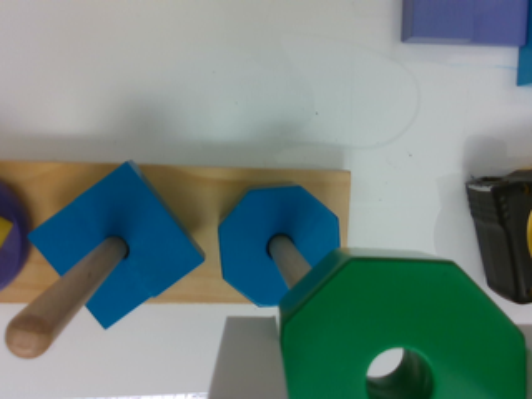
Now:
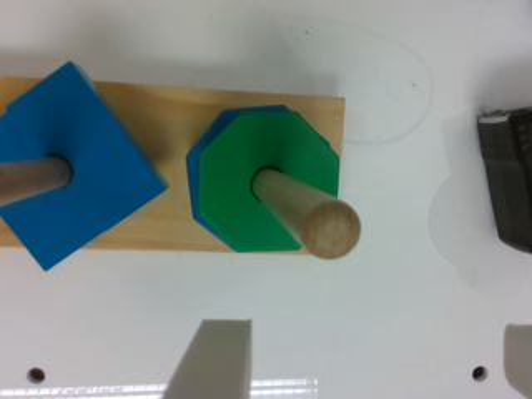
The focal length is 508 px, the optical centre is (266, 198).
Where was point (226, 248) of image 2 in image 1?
[249, 302]
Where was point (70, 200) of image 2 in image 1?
[126, 272]
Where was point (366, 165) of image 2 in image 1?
[370, 224]
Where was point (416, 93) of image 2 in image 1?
[412, 162]
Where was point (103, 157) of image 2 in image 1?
[153, 236]
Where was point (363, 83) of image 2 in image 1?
[366, 155]
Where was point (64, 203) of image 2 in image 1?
[121, 275]
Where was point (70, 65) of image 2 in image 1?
[127, 164]
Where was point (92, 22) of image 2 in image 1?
[136, 112]
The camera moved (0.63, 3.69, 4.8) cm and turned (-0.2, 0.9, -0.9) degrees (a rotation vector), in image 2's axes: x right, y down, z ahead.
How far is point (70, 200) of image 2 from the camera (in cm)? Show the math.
In image 1: (126, 272)
Lens distortion: small
Corrected for the turn = (126, 272) rotated by (0.2, -0.9, 0.9) degrees = (116, 268)
Shift in y = 268 − 200 = 68 px
Pixels from centre = 268 − 198 = 70 px
Depth = (focal length × move down − pixels from centre × move ahead) / shift = (508 × 3.69 − 70 × 4.8) / 68 = (1874.52 − 336) / 68 = 1538.52 / 68 = 22.6 cm
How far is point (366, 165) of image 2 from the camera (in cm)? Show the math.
In image 1: (370, 224)
Lens distortion: small
Corrected for the turn = (370, 224) rotated by (0.2, -0.9, 0.9) degrees = (361, 224)
Shift in y = 224 − 165 = 59 px
Pixels from centre = 224 − 198 = 26 px
Depth = (focal length × move down − pixels from centre × move ahead) / shift = (508 × 3.69 − 26 × 4.8) / 59 = (1874.52 − 124.8) / 59 = 1749.72 / 59 = 29.7 cm
